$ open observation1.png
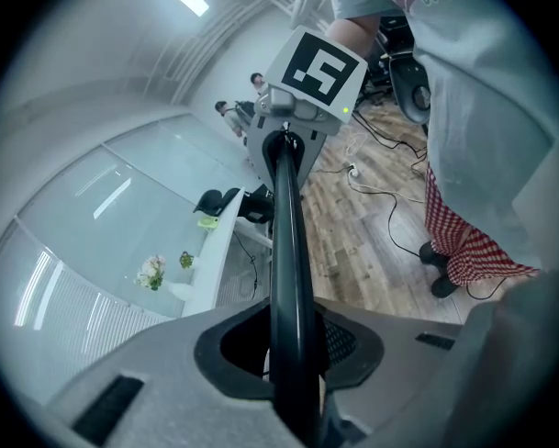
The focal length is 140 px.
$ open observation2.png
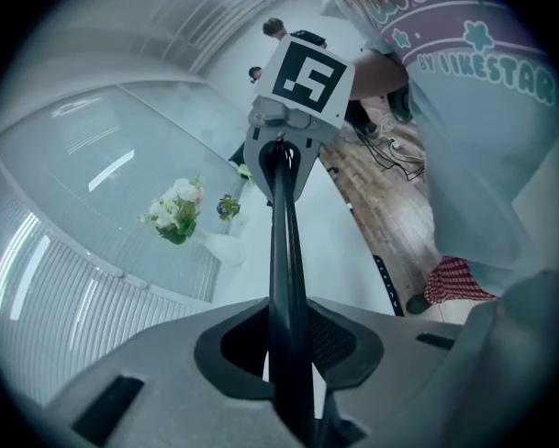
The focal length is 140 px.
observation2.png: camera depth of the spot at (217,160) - 106.8 cm
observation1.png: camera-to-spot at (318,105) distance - 10.7 cm
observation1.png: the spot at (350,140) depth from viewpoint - 169.5 cm
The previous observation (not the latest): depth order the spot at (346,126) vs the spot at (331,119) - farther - the spot at (346,126)
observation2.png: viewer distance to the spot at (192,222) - 36.7 cm
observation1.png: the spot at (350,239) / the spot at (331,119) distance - 110.5 cm
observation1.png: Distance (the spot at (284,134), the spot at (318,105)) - 7.1 cm
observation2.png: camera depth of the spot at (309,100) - 10.5 cm
